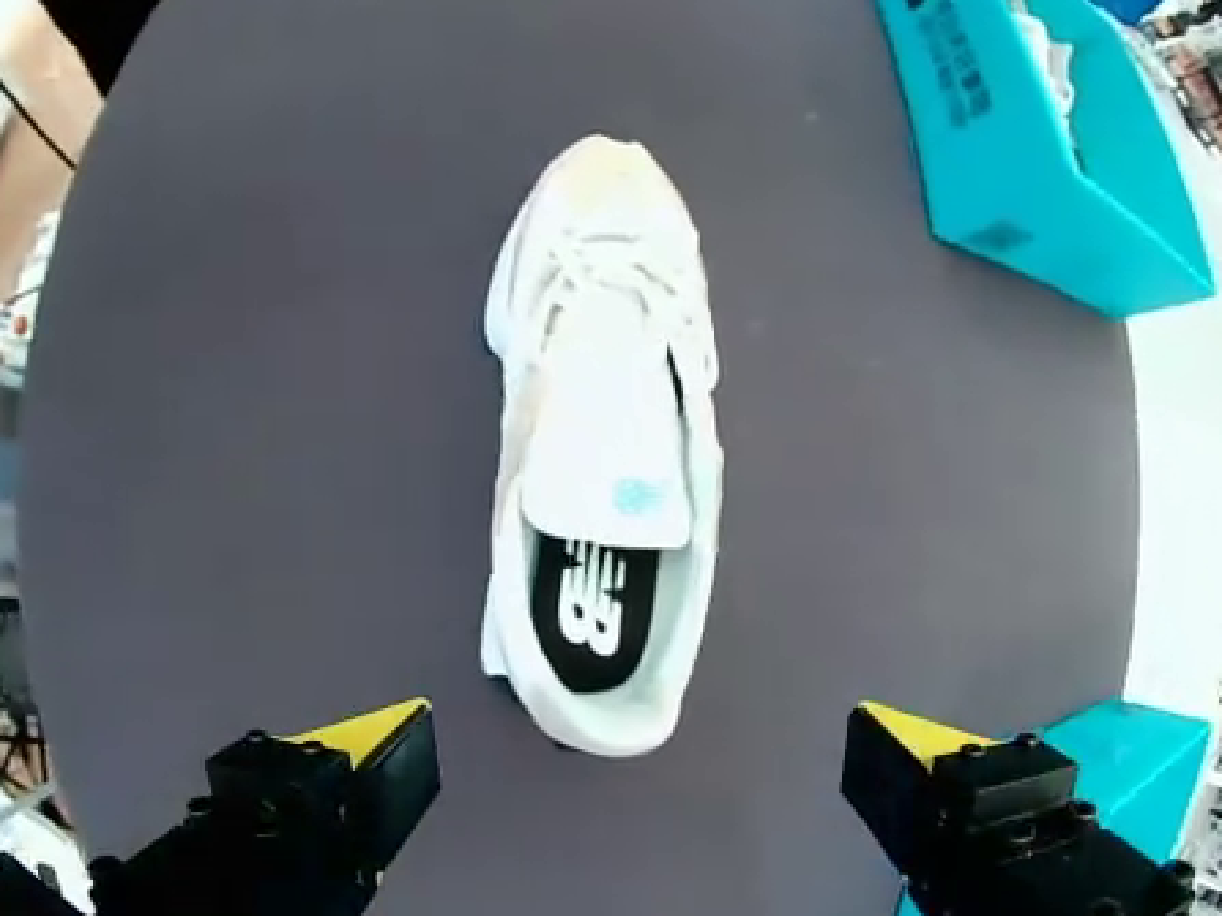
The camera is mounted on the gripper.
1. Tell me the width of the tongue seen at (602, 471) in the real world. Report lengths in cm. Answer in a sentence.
A gripper closing on the tongue seen at (602, 471) needs an opening of about 5.3 cm.
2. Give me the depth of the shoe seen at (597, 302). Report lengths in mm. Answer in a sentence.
From where the picture was taken, the shoe seen at (597, 302) is about 209 mm away.
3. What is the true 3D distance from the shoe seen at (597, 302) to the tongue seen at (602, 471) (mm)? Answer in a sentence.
The distance from the shoe seen at (597, 302) to the tongue seen at (602, 471) is 66 mm.
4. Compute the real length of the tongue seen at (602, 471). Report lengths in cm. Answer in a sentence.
The length of the tongue seen at (602, 471) is about 9.5 cm.
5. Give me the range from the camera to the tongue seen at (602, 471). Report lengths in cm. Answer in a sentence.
Seen from the camera, the tongue seen at (602, 471) lies at a depth of 20.1 cm.
